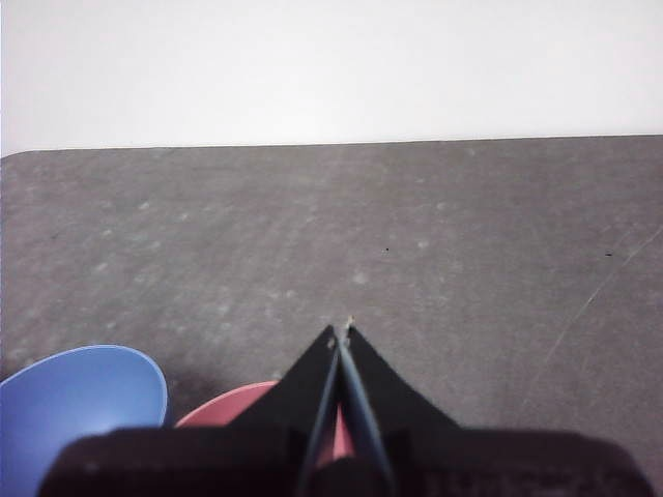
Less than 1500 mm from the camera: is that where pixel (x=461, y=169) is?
yes
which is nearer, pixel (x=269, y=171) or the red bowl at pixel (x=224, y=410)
the red bowl at pixel (x=224, y=410)
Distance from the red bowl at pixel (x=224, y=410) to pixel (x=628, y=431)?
27.9 cm
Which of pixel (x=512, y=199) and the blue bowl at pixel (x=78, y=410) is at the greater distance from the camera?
pixel (x=512, y=199)
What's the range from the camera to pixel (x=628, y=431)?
32.8 cm
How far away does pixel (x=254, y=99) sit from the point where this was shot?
78.0 cm
